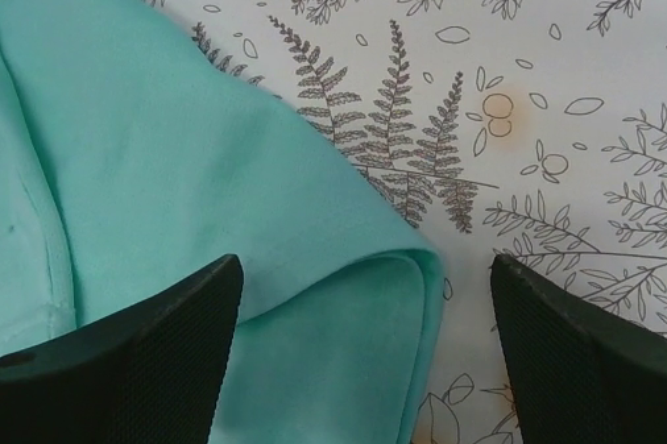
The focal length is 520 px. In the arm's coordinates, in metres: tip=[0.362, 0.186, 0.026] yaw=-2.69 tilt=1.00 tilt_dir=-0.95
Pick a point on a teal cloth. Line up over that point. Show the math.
Teal cloth: at (112, 162)
Going straight down, the gripper lands at: (364, 267)
Gap right in the picture ≈ -0.085 m
Gap up in the picture ≈ 0.033 m
Picture right, in the arm's axes = (cos(yaw), sin(yaw)) = (cos(-2.69), sin(-2.69)) = (-0.900, -0.436)
Picture up, in the arm's axes = (-sin(yaw), cos(yaw)) = (0.436, -0.900)
Move = gap right × picture right + gap up × picture up = -0.085 × (-0.900, -0.436) + 0.033 × (0.436, -0.900) = (0.091, 0.007) m
Goal = tip + move = (0.362, 0.186) + (0.091, 0.007) = (0.453, 0.193) m
Distance to move = √(0.091² + 0.007²) = 0.091 m
Lined up before moving (within 0.02 m)? 0.091 ≥ 0.02, so no
